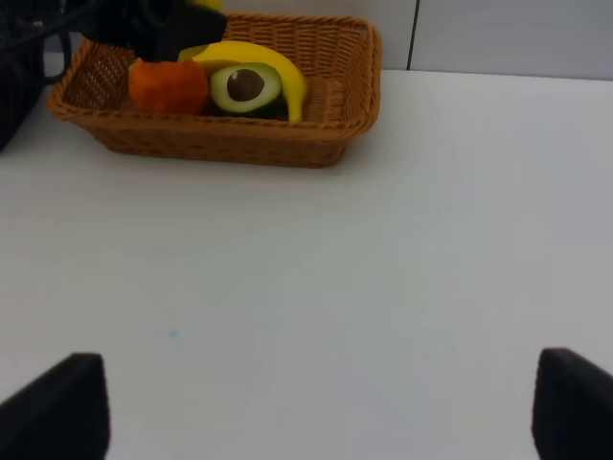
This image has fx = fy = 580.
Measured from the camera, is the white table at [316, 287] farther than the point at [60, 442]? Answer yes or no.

yes

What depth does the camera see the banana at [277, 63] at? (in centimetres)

~59 cm

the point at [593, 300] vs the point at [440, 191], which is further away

the point at [440, 191]

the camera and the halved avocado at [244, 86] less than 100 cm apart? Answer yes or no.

yes

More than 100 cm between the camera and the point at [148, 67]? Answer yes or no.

no

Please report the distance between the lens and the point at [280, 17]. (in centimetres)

~61 cm

